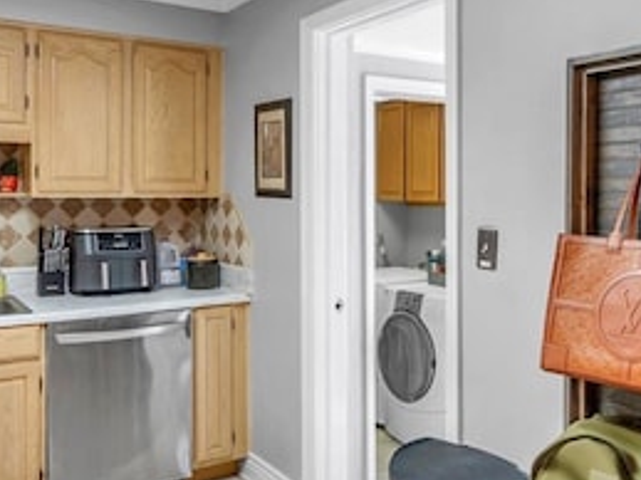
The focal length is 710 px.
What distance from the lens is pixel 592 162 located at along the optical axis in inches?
69.1

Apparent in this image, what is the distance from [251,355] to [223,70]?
1498mm

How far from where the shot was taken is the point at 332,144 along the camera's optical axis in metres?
3.04

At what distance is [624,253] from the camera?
1607 millimetres

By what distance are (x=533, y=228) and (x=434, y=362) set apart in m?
1.90

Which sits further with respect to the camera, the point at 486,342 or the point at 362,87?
the point at 362,87

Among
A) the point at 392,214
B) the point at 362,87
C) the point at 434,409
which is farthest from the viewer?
the point at 392,214

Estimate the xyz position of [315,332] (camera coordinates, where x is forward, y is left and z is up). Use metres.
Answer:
(3.09, 0.01, -0.39)

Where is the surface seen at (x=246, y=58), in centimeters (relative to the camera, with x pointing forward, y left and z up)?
(355, 37, 93)

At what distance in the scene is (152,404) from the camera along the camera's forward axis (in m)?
3.34

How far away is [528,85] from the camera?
1.94 metres

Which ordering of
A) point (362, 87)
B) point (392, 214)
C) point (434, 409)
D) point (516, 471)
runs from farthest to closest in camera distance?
point (392, 214) > point (434, 409) > point (362, 87) > point (516, 471)

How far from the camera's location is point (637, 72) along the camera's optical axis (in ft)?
5.38

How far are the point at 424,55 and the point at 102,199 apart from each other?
182 cm

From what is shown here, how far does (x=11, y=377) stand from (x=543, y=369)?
2244mm

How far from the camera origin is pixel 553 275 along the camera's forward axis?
5.68ft

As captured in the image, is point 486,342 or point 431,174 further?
point 431,174

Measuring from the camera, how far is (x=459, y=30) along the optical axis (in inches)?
84.4

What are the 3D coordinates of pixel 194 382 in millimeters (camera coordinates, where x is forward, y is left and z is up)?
(3498, 594, -665)

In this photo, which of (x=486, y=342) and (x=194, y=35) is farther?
(x=194, y=35)

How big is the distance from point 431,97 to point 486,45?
147cm

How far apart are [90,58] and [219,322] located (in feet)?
4.69

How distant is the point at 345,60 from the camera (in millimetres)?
3017
